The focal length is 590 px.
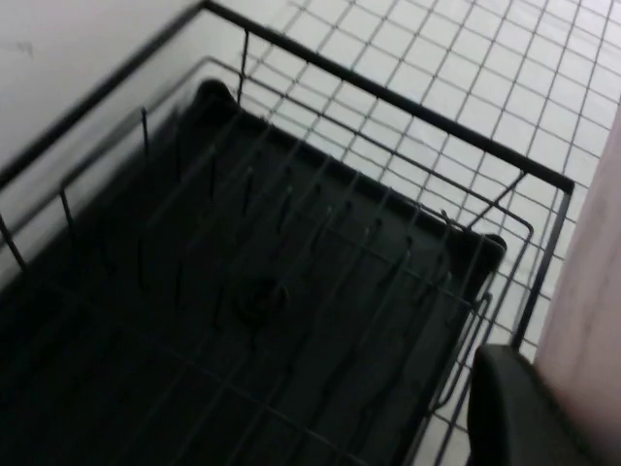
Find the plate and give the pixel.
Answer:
(592, 291)

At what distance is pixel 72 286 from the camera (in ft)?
1.34

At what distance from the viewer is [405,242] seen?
48.2 centimetres

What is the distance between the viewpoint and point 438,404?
418 mm

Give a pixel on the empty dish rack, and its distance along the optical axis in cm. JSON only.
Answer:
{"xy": [243, 291], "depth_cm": 43.2}

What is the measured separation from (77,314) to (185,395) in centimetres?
9.2

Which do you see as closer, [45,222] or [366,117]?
[45,222]

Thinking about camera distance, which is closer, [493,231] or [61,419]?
[61,419]

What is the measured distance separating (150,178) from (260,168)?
8.8cm

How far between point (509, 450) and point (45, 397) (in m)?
0.36

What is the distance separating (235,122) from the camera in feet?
1.65

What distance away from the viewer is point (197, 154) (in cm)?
48.4

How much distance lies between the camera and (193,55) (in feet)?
1.53

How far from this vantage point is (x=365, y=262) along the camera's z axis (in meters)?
0.47

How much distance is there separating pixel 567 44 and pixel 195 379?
1.757 feet

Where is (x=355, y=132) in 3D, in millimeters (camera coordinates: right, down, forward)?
(38, -95, 532)

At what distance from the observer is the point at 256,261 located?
17.55 inches

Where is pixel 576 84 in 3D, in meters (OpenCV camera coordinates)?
(0.274, -0.159, 0.618)
